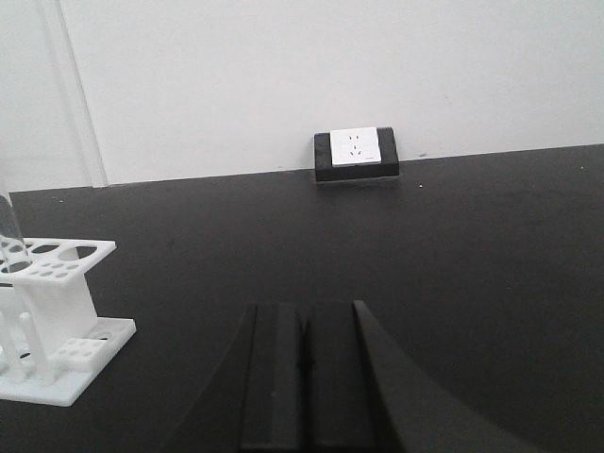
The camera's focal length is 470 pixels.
what is distance between the surface at (528, 209) and the rack located at (47, 312)
Give it in millimetres. It may not be in the frame, in which case answer "null".
Answer:
563
I'd like the distance from the camera to the surface at (236, 179). Give it in millimetres.
Answer:
871
